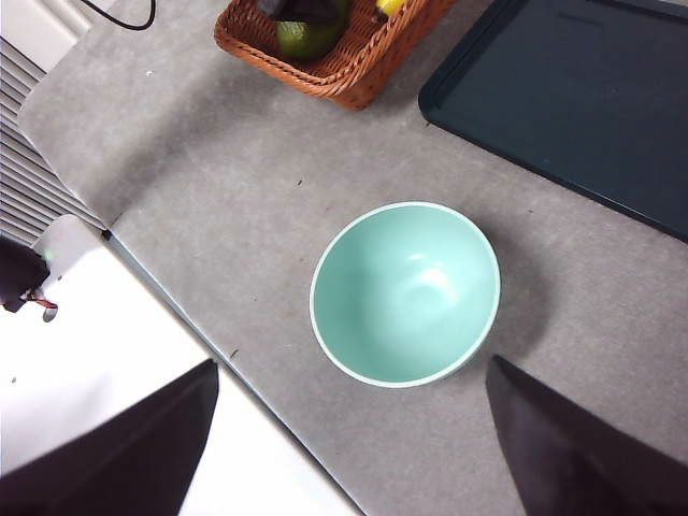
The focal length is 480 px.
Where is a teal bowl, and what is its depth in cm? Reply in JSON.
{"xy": [405, 294], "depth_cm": 34.8}
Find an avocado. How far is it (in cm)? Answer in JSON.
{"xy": [306, 37], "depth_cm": 45.1}
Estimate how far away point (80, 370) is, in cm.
44.5
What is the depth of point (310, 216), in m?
0.417
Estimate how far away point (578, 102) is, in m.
0.361
